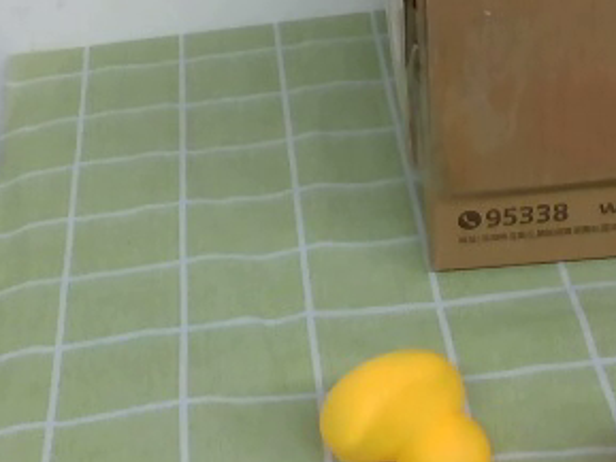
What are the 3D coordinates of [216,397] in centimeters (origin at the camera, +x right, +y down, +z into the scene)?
(-3.4, 6.2, 47.5)

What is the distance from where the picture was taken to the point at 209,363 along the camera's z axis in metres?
0.492

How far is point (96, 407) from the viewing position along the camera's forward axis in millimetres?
475

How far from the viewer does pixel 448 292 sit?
0.513m

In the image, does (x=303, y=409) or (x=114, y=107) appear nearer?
(x=303, y=409)

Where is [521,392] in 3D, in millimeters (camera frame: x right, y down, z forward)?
(77, 58, 464)

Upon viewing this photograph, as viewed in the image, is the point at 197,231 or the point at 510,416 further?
the point at 197,231

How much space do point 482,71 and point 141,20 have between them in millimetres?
289

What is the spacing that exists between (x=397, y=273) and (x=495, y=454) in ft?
0.350

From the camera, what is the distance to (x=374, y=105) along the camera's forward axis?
0.631m

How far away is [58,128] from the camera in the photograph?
2.092 feet

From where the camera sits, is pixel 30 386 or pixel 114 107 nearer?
pixel 30 386

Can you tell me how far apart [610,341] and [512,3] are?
133mm

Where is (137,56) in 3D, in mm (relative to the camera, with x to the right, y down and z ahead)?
(-91, -93, 689)

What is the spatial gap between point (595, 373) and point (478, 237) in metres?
0.072

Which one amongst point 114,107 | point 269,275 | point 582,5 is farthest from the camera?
point 114,107

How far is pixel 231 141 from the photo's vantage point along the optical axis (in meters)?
0.617

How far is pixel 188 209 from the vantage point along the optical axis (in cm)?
57.5

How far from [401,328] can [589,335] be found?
70 mm

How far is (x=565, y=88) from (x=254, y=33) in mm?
274

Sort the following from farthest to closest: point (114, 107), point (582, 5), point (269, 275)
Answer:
point (114, 107) > point (269, 275) > point (582, 5)

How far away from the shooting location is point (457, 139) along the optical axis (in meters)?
0.469

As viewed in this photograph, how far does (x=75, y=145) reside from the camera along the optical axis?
62.4 cm
